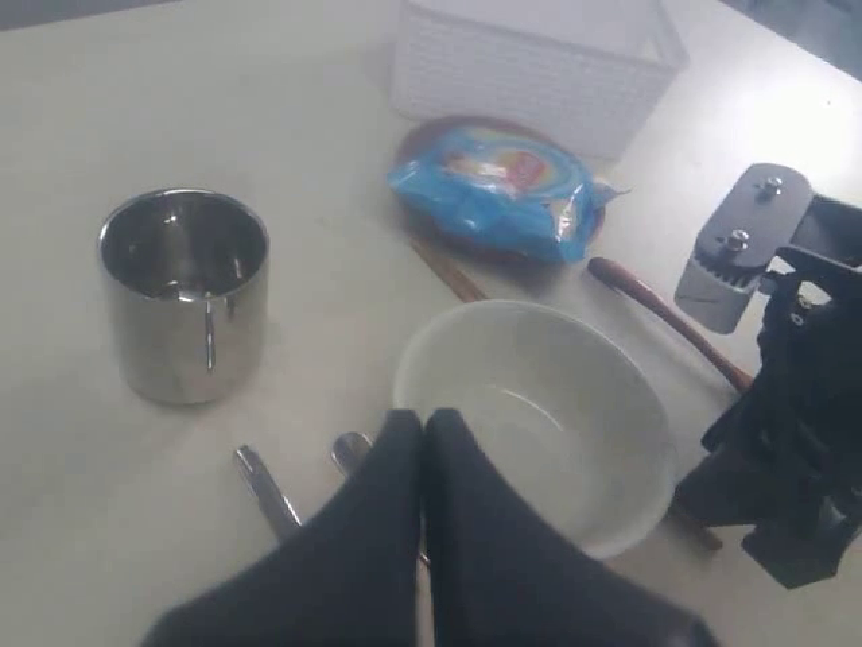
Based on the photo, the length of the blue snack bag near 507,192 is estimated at 0.130 metres.
